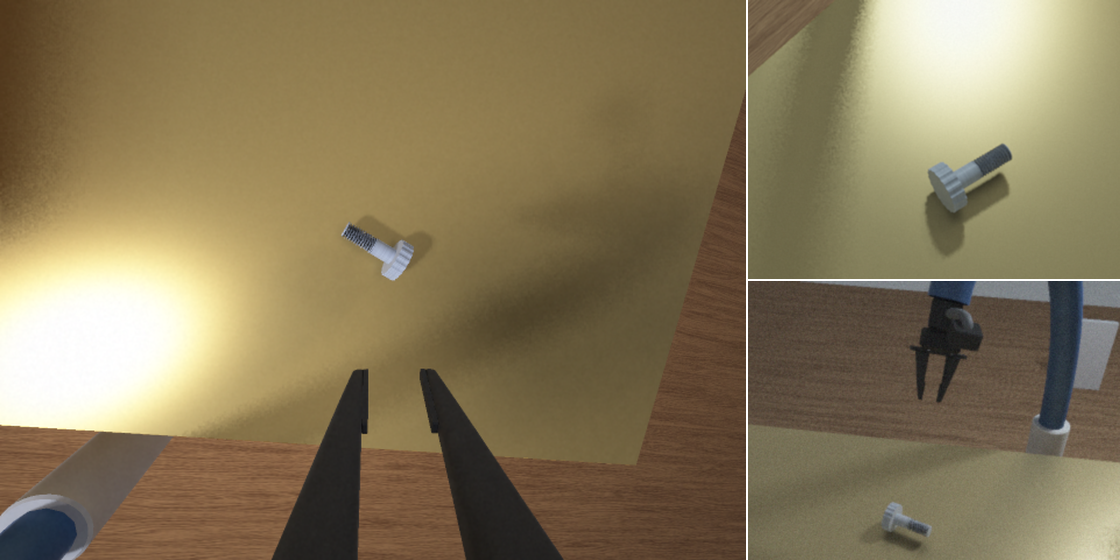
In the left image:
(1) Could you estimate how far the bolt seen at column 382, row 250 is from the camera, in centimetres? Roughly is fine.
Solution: approximately 32 cm
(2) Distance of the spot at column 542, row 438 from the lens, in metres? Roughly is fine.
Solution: approximately 0.43 m
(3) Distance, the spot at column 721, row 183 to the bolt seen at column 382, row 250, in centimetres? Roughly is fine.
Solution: approximately 231 cm
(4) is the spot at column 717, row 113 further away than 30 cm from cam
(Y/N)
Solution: Y
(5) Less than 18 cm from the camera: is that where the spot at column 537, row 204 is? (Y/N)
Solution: N
